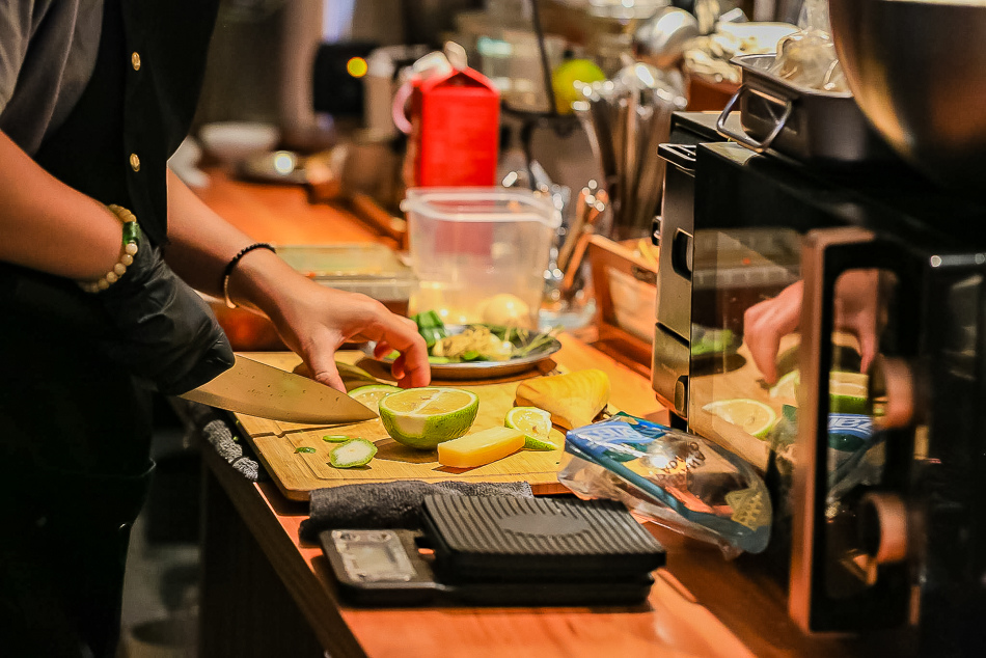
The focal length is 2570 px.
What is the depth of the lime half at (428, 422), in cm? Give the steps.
Opposite edges: (378, 408), (478, 408)
Real size: about 8.0 cm
Size in the image = 478 - 378 = 100 px
Distance from the camera = focal length * real size / size in the image = 2570 * 8.0 / 100 = 205.6 cm
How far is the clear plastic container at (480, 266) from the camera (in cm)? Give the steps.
Opposite edges: (407, 222), (560, 222)
Real size: about 14.8 cm
Size in the image = 560 - 407 = 153 px
Distance from the camera = focal length * real size / size in the image = 2570 * 14.8 / 153 = 248.6 cm
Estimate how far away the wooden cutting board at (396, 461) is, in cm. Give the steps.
Opposite edges: (244, 434), (564, 434)
Real size: about 25.0 cm
Size in the image = 564 - 244 = 320 px
Distance from the camera = focal length * real size / size in the image = 2570 * 25.0 / 320 = 200.8 cm
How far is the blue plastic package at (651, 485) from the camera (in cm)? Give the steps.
Opposite edges: (566, 437), (772, 520)
Real size: about 16.2 cm
Size in the image = sqrt((772 - 566)^2 + (520 - 437)^2) = 222 px
Distance from the camera = focal length * real size / size in the image = 2570 * 16.2 / 222 = 187.5 cm
